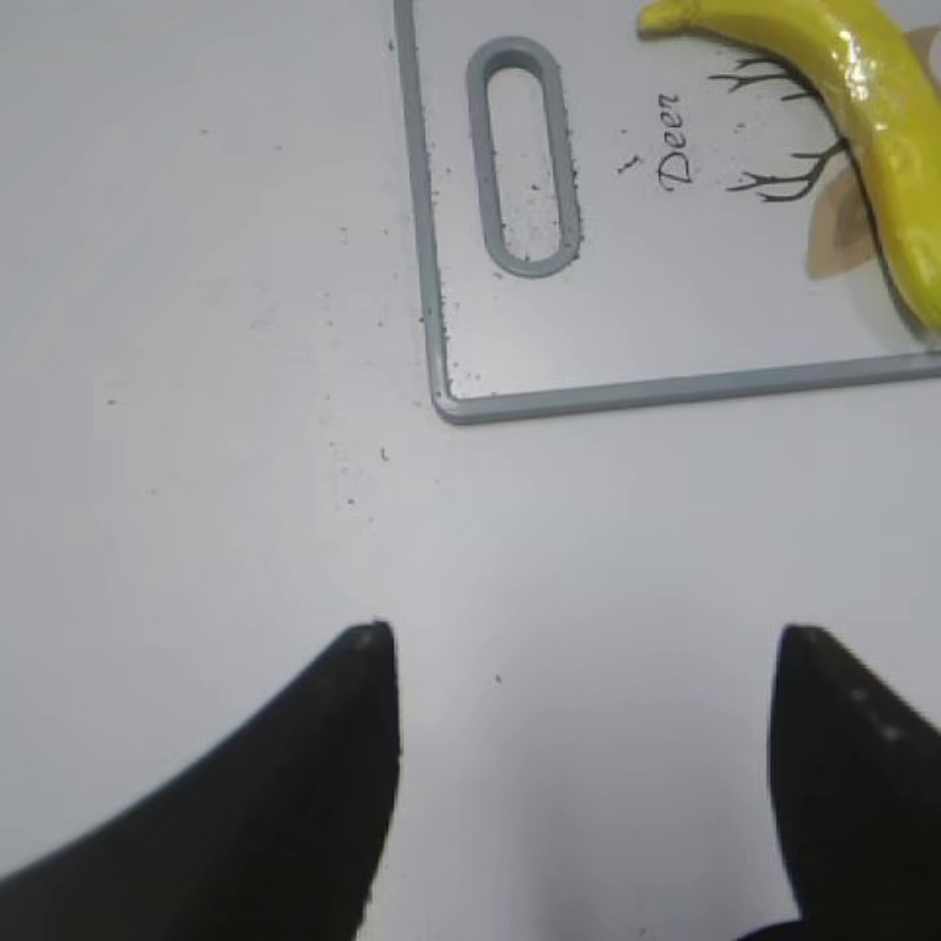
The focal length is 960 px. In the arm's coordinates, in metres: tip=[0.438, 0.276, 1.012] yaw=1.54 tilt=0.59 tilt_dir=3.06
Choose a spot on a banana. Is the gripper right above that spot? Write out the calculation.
Banana: pixel (849, 49)
Where the gripper would land: (550, 678)
Error right in the picture ≈ 0.114 m
Error up in the picture ≈ 0.245 m
Picture right, in the arm's axes = (cos(yaw), sin(yaw)) = (cos(1.54), sin(1.54)) = (0.031, 1.000)
Picture up, in the arm's axes = (-sin(yaw), cos(yaw)) = (-1.000, 0.031)
Move = error right · picture right + error up · picture up = 0.114 · (0.031, 1.000) + 0.245 · (-1.000, 0.031) = (-0.241, 0.122) m
Goal = tip + move = (0.438, 0.276) + (-0.241, 0.122) = (0.197, 0.398) m
Distance to move = √((-0.241)² + 0.122²) = 0.270 m
Lined up (within 0.02 m)? 0.270 ≥ 0.02, so no
